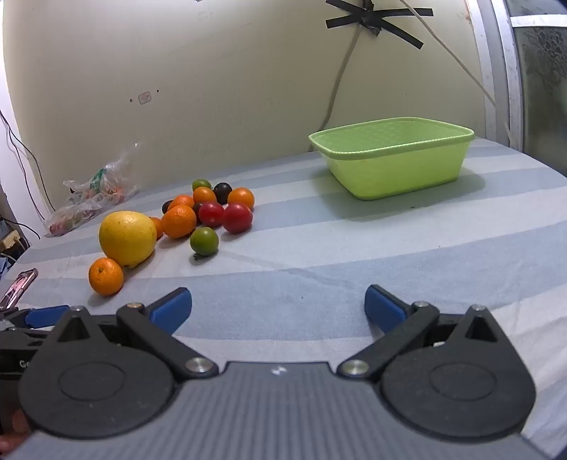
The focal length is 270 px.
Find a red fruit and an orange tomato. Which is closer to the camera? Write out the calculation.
Red fruit: pixel (237, 218), depth ≈ 25.0 cm
Orange tomato: pixel (243, 195), depth ≈ 28.9 cm
Comparison: 25.0 < 28.9
Closer: red fruit
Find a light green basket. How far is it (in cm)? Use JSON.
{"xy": [379, 159], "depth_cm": 20.8}
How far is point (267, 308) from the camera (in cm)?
16.3
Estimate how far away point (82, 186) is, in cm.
53.5
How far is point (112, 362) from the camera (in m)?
0.051
